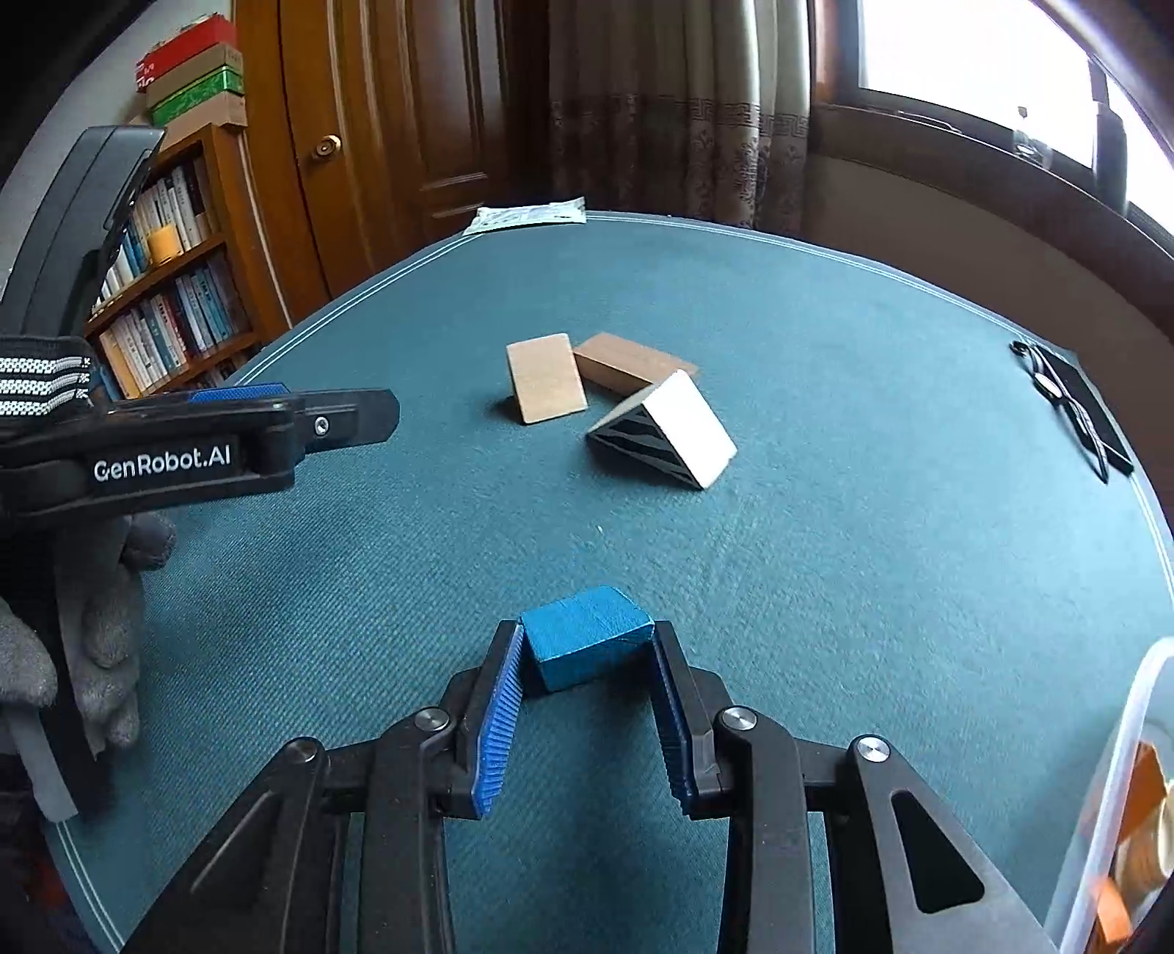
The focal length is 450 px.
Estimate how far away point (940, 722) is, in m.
0.101
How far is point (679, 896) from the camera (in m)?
0.082
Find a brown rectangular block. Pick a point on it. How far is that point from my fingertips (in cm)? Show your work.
Where the fingertips would meet: pixel (594, 641), depth ~ 12.9 cm
Brown rectangular block: pixel (544, 372), depth ~ 20.0 cm
Ahead = object depth - fingertip depth = 20.0 - 12.9 = 7.1 cm
Right of the fingertips ~ -2.2 cm
Down from the fingertips ~ -10.3 cm
Total distance = sqrt(ahead**2 + right**2 + down**2) = sqrt(7.1**2 + (-2.2)**2 + (-10.3)**2) = 12.7 cm
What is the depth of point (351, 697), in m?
0.121
